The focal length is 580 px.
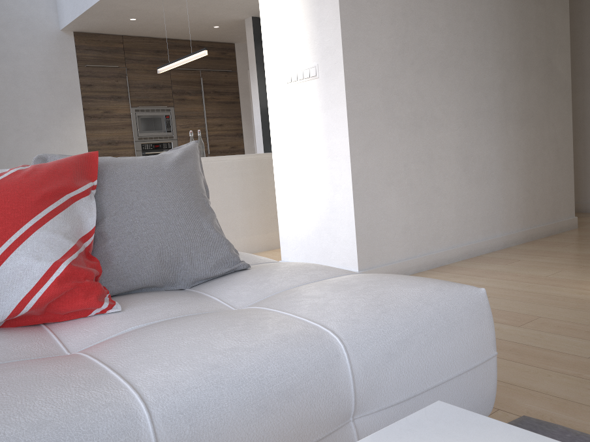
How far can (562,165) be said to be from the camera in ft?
15.4

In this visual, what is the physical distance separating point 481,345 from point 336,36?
7.43 ft

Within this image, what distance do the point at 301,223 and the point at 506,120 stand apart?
1.75 meters

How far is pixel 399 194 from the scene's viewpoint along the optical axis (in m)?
3.52

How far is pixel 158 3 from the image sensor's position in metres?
6.09

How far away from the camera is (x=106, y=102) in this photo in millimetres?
7241

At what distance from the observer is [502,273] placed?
11.1 ft

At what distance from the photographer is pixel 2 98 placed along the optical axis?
654 centimetres

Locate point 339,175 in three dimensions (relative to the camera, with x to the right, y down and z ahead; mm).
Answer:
(256, -263, 3353)

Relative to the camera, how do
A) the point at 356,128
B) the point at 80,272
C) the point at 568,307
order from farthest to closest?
1. the point at 356,128
2. the point at 568,307
3. the point at 80,272

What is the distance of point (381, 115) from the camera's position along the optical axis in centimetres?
340

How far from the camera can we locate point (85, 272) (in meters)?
1.40

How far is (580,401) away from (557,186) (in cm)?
337

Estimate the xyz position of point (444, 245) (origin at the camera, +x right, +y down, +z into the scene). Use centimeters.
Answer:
(99, 16, 380)

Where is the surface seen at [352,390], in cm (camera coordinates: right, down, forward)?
(11, 34, 114)

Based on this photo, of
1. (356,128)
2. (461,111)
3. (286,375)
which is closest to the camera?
(286,375)

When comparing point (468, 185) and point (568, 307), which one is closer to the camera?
point (568, 307)

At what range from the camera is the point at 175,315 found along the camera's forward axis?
4.54ft

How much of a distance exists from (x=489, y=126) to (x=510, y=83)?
42 centimetres

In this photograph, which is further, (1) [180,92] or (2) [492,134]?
(1) [180,92]

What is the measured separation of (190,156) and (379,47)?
1914 mm

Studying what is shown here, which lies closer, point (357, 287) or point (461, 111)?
point (357, 287)

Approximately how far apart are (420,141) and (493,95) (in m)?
0.87
